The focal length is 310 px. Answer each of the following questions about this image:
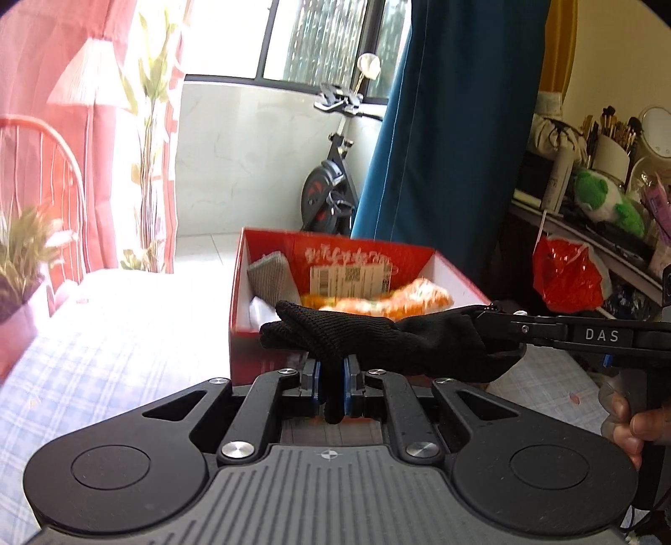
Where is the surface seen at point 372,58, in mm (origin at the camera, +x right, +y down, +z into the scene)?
(296, -1579, 1771)

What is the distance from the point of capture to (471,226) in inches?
21.81

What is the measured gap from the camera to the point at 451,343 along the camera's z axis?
0.570 feet

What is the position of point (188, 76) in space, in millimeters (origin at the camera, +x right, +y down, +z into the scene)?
(-871, -1262, 1466)

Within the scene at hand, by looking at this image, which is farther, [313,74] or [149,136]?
[313,74]

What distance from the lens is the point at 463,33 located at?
1.241ft

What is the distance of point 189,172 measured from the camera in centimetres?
172.8

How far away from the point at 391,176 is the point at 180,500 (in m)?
0.547

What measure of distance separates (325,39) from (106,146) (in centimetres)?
206.9

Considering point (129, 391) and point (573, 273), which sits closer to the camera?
point (129, 391)

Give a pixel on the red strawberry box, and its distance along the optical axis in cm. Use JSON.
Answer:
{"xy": [260, 356], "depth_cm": 24.6}

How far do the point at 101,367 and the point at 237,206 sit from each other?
1837 mm

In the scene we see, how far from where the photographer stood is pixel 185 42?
25.11 inches

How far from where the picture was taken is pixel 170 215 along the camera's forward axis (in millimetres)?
890

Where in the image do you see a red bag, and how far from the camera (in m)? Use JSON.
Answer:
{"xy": [565, 273], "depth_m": 0.436}

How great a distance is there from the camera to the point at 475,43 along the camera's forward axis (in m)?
0.381

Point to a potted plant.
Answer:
(25, 260)

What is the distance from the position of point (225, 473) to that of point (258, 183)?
2.112 metres

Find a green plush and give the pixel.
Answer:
(604, 201)

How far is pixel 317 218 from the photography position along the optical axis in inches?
73.80

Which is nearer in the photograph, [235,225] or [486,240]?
[486,240]
